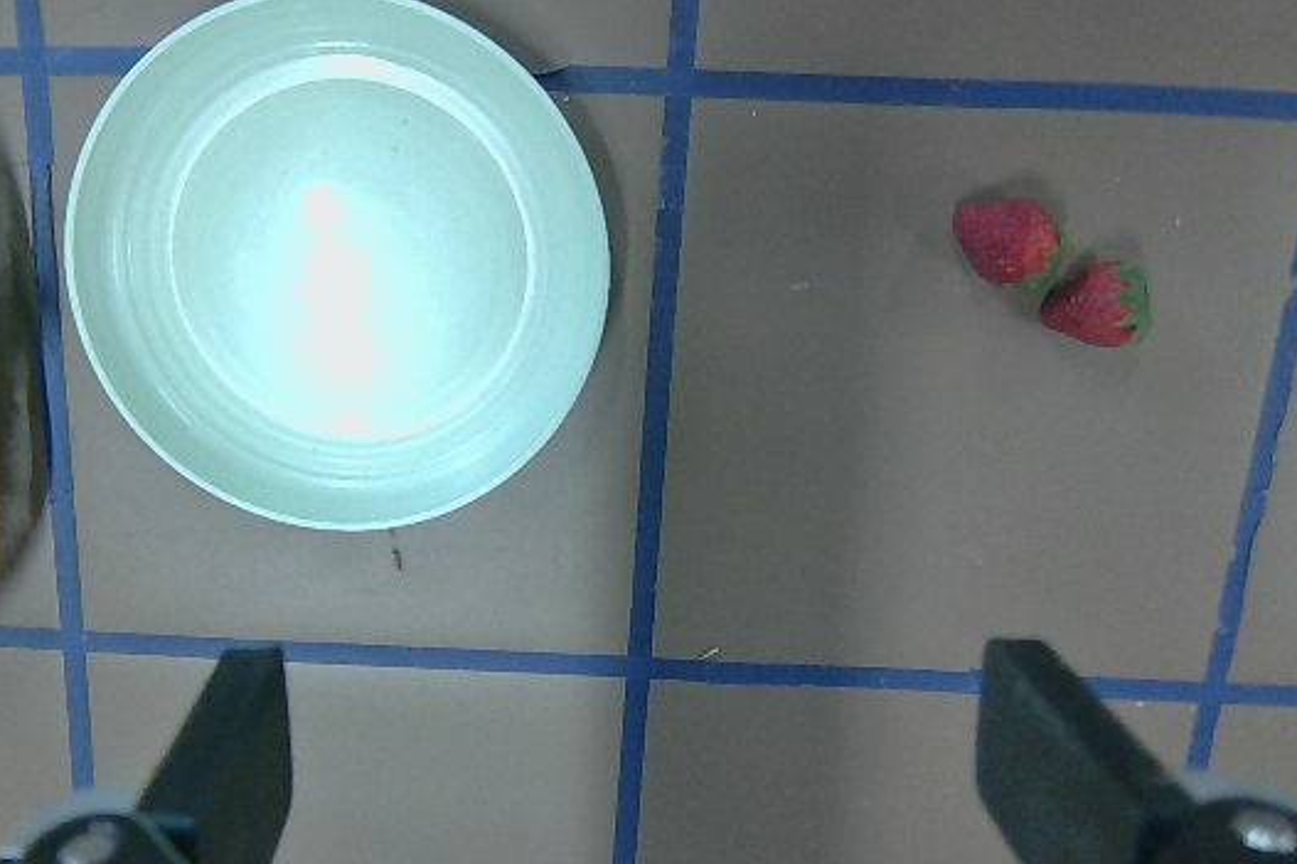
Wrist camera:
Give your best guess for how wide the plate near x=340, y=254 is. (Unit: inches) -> ~7.7 in
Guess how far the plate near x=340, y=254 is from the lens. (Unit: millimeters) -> ~432 mm
